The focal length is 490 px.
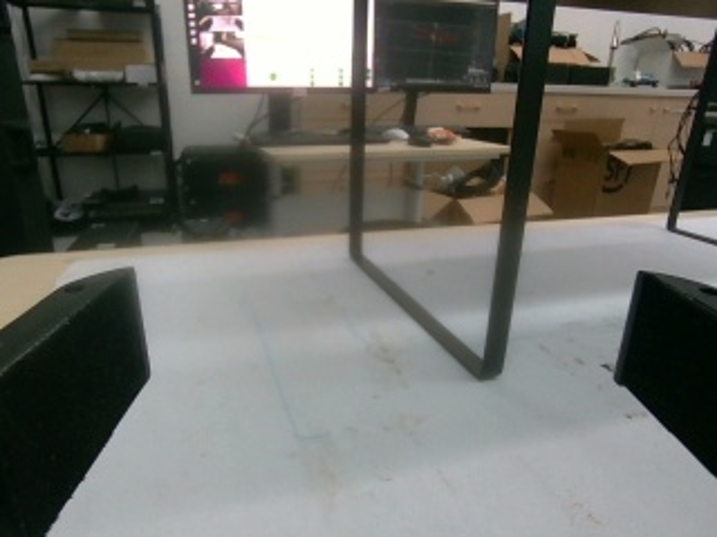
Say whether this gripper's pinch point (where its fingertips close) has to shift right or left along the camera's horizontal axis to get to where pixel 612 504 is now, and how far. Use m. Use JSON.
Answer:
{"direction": "right", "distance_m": 0.087}

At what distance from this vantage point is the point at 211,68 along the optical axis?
146.5 cm

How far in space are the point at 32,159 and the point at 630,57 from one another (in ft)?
10.43

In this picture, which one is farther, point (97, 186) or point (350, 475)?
point (97, 186)

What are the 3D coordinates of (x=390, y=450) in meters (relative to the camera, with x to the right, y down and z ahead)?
(0.013, 0.074, 0.197)

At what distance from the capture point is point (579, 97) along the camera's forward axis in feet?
9.15

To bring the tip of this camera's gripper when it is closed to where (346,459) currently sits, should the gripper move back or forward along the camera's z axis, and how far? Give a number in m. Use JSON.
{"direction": "forward", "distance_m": 0.077}

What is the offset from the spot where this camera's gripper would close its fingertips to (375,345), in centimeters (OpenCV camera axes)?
(0.6, 3.6, 16.3)

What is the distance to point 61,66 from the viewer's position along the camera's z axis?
8.044 feet

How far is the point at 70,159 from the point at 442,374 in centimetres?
319.8

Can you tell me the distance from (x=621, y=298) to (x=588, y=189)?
2606mm

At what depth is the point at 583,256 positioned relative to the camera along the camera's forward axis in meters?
0.44

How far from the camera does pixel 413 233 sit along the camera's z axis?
19.18 inches

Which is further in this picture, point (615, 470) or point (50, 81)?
point (50, 81)

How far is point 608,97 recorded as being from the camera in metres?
2.82

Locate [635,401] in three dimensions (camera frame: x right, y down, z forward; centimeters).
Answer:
(13.1, 6.3, 23.6)

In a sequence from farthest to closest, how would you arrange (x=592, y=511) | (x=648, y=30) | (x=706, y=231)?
(x=648, y=30) > (x=706, y=231) > (x=592, y=511)

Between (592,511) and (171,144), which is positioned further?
(171,144)

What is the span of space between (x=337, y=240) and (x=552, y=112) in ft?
8.90

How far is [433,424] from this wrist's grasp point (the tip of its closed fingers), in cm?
12.1

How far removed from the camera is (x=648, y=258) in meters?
0.44

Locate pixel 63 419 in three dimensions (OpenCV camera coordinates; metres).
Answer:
(-0.042, 0.021, 0.066)

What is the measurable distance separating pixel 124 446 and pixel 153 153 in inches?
111.23

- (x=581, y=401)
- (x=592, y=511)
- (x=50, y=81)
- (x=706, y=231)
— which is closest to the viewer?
(x=592, y=511)

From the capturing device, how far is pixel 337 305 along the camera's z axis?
0.33m

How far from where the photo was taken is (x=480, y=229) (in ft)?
1.68

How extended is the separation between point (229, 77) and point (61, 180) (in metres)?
1.94
